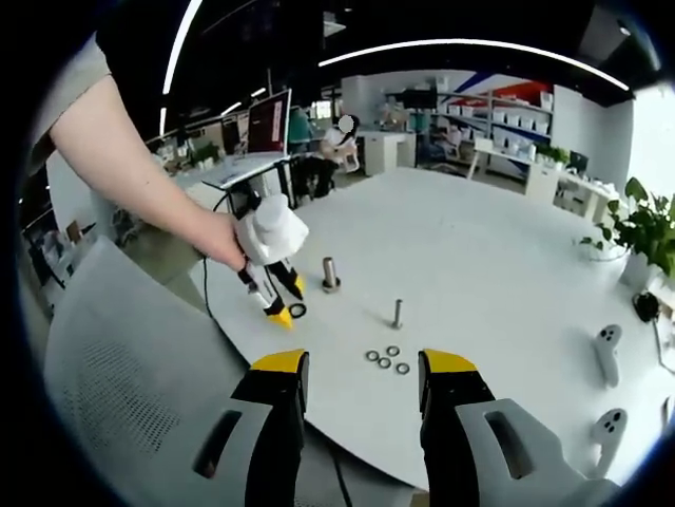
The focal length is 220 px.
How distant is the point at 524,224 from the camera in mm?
597

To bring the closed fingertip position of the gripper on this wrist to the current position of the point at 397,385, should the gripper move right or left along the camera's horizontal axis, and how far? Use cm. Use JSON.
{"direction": "right", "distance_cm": 4.4}

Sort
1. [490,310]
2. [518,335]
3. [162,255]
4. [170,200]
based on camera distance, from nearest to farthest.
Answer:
[170,200] → [518,335] → [490,310] → [162,255]

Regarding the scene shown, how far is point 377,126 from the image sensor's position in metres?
4.49

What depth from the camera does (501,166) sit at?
4.08 meters

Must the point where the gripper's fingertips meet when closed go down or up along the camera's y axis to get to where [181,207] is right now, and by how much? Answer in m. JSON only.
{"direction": "up", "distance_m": 0.109}

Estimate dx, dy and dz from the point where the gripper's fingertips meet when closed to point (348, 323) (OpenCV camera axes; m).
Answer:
(-0.021, 0.054, 0.215)

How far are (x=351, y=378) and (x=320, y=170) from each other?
269.2 cm

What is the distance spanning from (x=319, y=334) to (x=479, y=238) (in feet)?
1.55

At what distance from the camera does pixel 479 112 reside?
12.781ft

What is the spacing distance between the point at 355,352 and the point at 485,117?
18.970 ft

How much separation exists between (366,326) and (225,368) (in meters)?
0.24

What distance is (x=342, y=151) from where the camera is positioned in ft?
8.34

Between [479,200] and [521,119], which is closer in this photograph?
[479,200]

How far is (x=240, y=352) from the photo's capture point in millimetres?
295

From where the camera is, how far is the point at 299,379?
0.257 feet

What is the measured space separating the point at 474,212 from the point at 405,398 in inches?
25.22

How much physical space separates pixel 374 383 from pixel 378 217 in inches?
19.38

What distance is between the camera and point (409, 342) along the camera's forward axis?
0.997 ft

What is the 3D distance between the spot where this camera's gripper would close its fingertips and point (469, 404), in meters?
0.08

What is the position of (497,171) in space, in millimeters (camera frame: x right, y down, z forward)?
(3334, -1933, 4189)

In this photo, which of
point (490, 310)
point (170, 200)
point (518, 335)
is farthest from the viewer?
point (490, 310)

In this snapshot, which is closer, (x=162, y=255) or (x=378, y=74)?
(x=162, y=255)

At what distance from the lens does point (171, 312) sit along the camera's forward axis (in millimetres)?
266

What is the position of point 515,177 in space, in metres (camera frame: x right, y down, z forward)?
(3.681, -1.752, 3.929)

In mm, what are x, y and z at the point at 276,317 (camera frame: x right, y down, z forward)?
(-115, 93, 308)

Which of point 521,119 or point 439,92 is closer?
point 521,119
